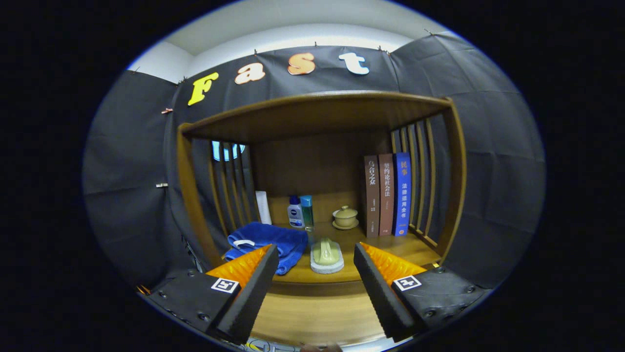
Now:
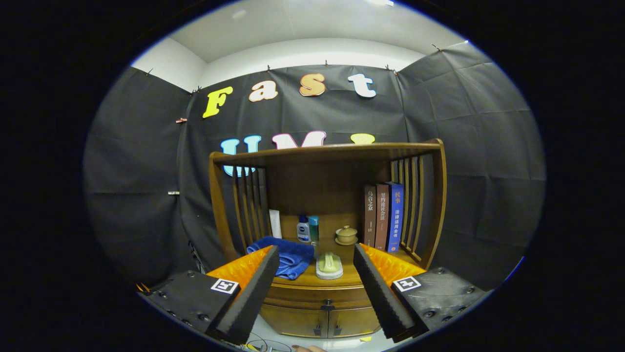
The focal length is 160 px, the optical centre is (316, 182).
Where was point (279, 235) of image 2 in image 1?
[268, 221]
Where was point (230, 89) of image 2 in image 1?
[216, 74]
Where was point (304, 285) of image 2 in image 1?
[297, 282]
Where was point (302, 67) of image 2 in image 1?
[290, 49]
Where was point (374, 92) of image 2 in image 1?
[367, 69]
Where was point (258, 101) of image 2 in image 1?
[244, 83]
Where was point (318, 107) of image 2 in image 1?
[308, 85]
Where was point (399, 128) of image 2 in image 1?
hidden
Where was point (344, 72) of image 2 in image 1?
[335, 52]
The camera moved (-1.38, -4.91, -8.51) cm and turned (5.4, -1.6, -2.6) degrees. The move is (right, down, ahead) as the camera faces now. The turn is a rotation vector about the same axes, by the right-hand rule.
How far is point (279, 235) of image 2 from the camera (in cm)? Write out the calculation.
In image 1: (268, 221)
Lens distortion: too large to triangulate
Depth ≈ 62.0 cm
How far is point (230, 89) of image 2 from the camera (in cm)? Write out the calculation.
In image 1: (216, 74)
Lens distortion: too large to triangulate
Depth ≈ 108.4 cm
